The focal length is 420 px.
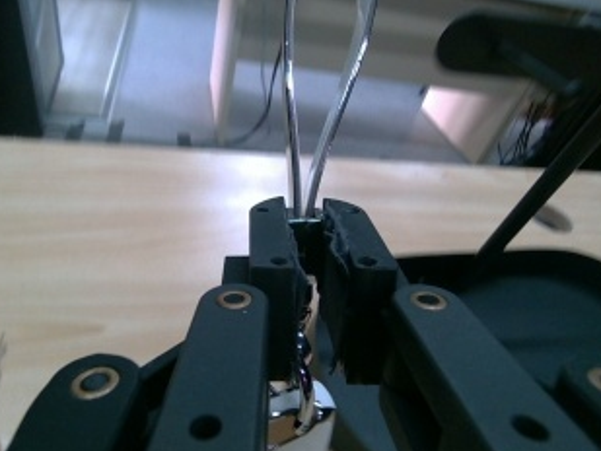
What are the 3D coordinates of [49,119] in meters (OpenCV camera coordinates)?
(-0.917, -0.389, 1.456)

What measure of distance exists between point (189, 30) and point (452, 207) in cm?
246.1

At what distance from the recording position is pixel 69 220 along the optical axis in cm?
29.0

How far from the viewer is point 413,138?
208.2cm

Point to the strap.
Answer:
(337, 107)

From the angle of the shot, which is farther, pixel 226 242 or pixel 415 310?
pixel 226 242

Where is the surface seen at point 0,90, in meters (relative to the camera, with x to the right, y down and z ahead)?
(-0.785, -0.356, 1.030)

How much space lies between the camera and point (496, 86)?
1815mm

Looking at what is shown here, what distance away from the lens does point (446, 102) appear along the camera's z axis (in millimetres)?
2166

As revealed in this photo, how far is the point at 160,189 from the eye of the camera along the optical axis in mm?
340

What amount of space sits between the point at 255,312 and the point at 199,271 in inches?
8.92

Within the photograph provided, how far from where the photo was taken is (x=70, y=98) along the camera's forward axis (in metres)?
1.605

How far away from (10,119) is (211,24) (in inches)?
71.06

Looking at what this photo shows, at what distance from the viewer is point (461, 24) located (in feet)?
0.528

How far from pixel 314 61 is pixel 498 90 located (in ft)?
2.794

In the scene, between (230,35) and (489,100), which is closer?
(230,35)

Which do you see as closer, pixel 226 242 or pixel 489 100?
pixel 226 242

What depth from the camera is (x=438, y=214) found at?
40.9 centimetres
